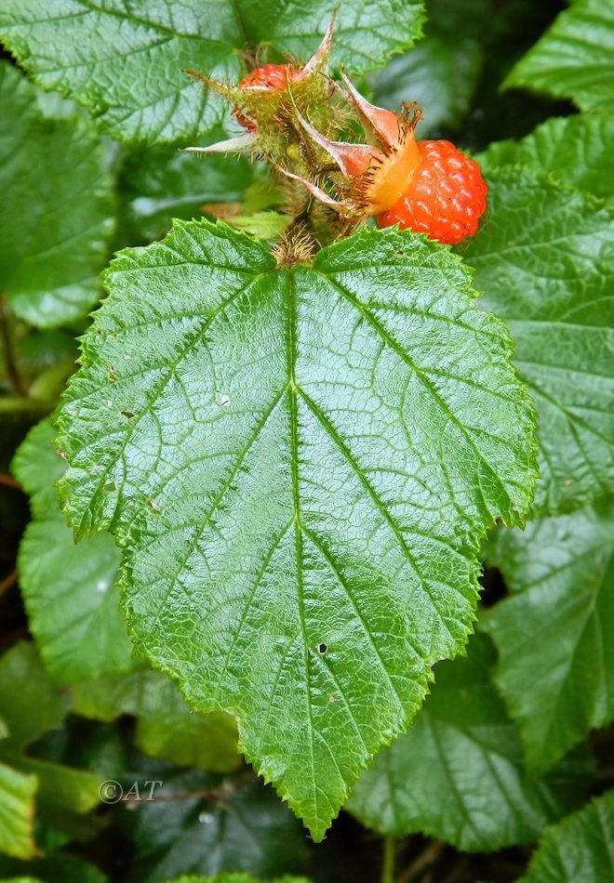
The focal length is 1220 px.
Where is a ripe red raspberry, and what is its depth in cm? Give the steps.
Pixel: (441, 195)
Edge pixels: (418, 232), (464, 155)
Size in the image = √((464 - 418)² + (232 - 155)²) = 90 px
Physical size ≈ 1.3 cm
Depth = focal length · physical size / size in the image = 1220 · 1.3 / 90 = 17.6 cm
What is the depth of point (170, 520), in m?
0.18
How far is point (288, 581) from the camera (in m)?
0.17
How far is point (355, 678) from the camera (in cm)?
17.3
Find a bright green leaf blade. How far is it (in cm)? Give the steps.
Pixel: (296, 482)
Edge pixels: (254, 241), (324, 831)
Size in the image = √((324 - 254)² + (831 - 241)²) = 594 px
Physical size ≈ 8.6 cm
Depth = focal length · physical size / size in the image = 1220 · 8.6 / 594 = 17.7 cm
